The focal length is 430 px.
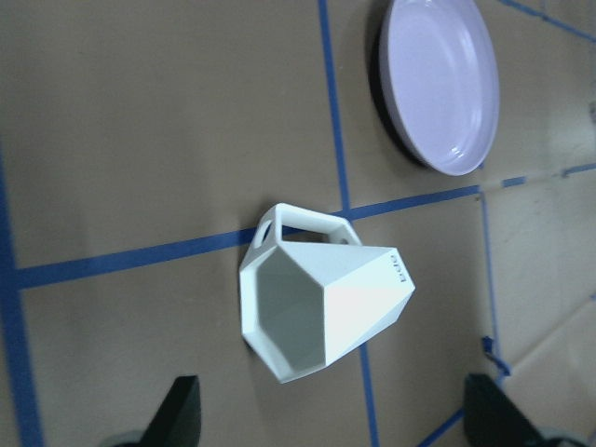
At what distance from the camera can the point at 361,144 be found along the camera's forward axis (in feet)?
1.22

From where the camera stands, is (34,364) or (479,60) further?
(479,60)

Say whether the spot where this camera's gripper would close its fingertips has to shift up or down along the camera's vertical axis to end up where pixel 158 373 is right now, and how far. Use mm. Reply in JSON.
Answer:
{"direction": "down", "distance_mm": 29}

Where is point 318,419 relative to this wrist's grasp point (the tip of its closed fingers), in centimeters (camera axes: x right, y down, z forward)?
(0.0, 9.2, 16.9)

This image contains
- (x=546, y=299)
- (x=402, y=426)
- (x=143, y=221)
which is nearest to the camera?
(x=143, y=221)

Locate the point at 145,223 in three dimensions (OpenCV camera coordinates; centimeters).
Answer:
(-8.9, 0.0, 24.7)

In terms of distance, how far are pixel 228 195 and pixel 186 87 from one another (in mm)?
72

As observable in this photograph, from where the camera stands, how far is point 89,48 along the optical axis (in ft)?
0.75

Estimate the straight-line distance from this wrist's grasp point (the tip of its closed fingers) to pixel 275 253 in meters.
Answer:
0.11

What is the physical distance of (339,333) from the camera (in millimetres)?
242

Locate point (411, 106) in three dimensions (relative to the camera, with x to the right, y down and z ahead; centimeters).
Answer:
(10.4, -11.1, 41.0)

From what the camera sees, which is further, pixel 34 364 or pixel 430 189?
pixel 430 189

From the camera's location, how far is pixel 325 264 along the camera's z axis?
256 millimetres

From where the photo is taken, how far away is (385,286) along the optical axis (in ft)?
0.93

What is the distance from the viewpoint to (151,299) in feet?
0.81

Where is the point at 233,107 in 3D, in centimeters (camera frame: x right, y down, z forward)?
(-4.6, -7.7, 28.8)

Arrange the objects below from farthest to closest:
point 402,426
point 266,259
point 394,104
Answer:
point 402,426
point 394,104
point 266,259

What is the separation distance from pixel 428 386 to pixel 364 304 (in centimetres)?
22.2

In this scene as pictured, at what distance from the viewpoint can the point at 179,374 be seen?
257 millimetres

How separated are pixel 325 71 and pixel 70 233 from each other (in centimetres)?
22.5

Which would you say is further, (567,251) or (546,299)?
(567,251)

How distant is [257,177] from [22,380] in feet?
0.57

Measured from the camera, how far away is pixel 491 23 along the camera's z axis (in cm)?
54.0

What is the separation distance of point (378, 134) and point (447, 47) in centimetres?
15.4

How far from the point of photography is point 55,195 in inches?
8.53

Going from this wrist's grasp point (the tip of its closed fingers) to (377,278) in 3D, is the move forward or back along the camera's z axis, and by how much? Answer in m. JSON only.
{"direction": "forward", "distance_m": 0.119}

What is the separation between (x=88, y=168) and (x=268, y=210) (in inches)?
4.53
